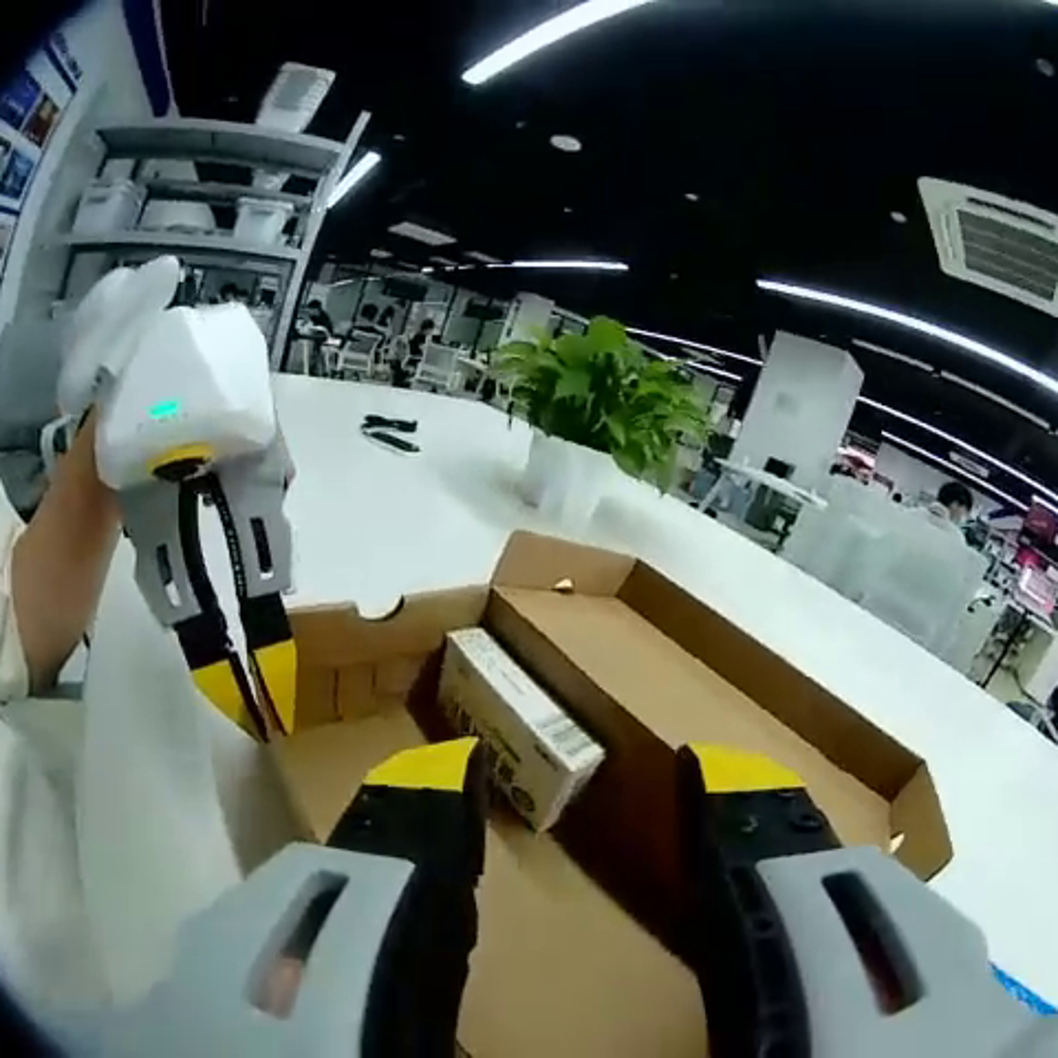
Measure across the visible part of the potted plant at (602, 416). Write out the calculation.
True size ≈ 27.0 cm
Edge pixels: (533, 436), (694, 391)
Size in the image = sqrt((694 - 533)^2 + (436 - 391)^2) = 167 px
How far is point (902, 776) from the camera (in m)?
0.228
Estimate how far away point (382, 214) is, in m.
3.992
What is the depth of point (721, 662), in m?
0.340
